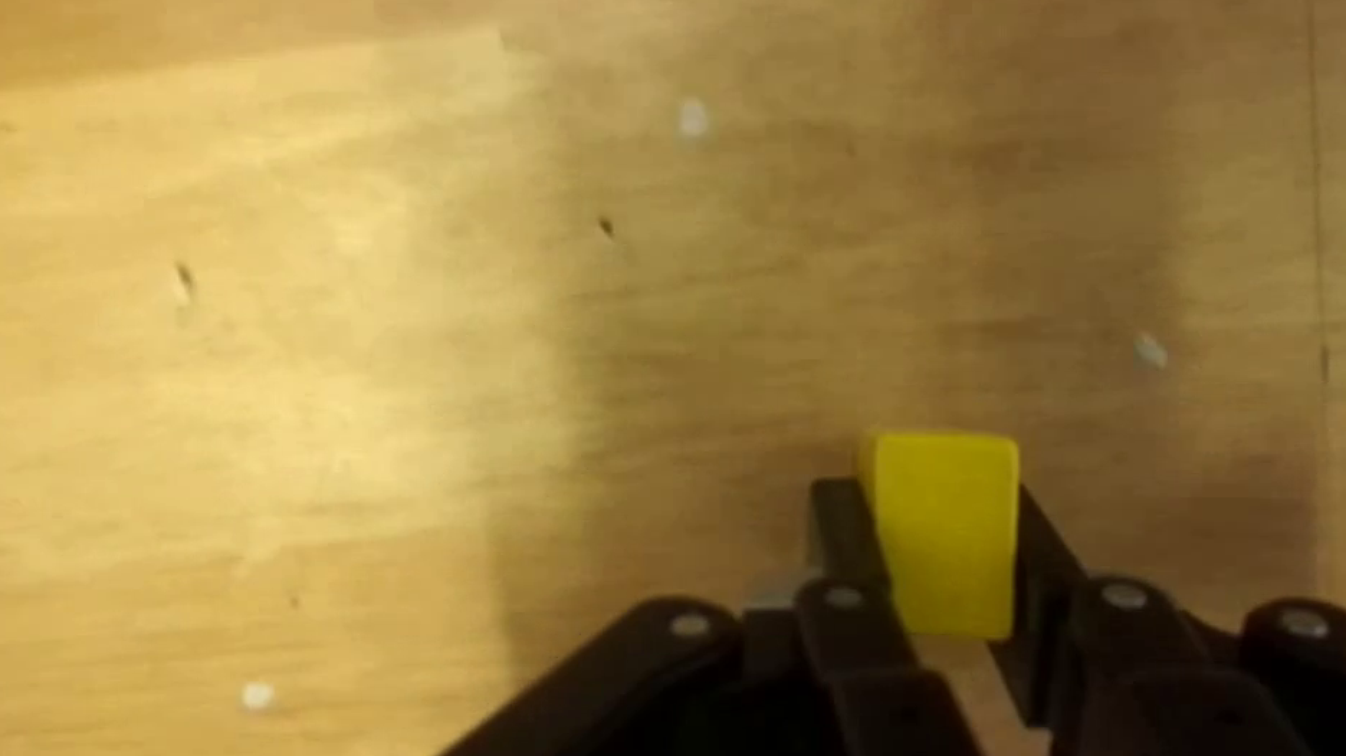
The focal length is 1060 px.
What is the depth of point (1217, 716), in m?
0.10
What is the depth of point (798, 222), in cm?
16.6
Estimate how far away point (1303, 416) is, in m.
0.17
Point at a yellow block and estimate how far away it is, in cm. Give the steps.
Position in the image: (936, 479)
Opposite edges: (938, 433), (938, 634)
Span in the image = 634 - 433 = 201 px
Real span ≈ 2.8 cm
Distance from the camera = focal length · real span / span in the image = 1060 · 2.8 / 201 = 14.8 cm
